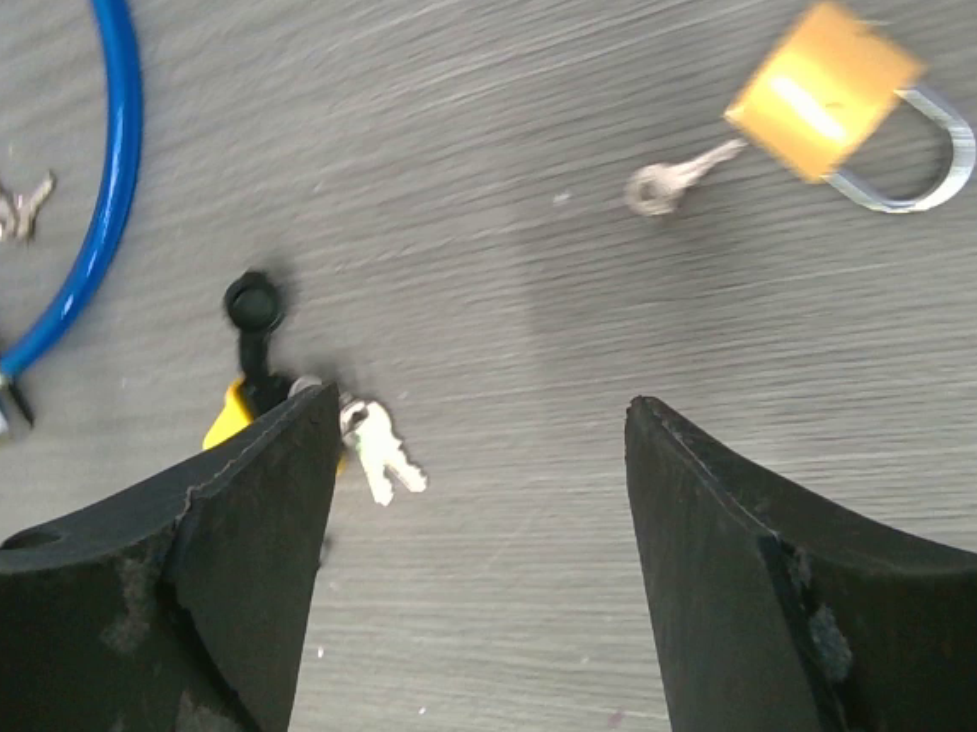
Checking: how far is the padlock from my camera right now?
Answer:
Roughly 18.8 centimetres
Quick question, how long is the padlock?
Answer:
Roughly 5.9 centimetres
